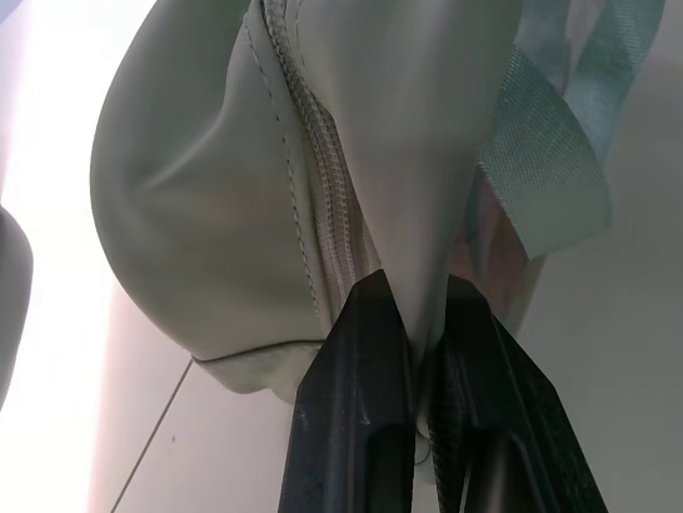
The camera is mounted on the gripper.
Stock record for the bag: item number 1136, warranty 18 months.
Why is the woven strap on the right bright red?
It isn't red; it's pale blue-green.
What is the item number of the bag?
Item number 1136
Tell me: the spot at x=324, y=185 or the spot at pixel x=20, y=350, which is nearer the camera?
The spot at x=324, y=185
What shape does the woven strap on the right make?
It bends around into a curved loop.
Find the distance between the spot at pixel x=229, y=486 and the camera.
~20.4 cm
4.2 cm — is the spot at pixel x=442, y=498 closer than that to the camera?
No
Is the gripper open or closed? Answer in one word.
Closed
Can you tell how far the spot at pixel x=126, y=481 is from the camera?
~21.9 cm
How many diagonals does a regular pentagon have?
A regular pentagon has five diagonals.
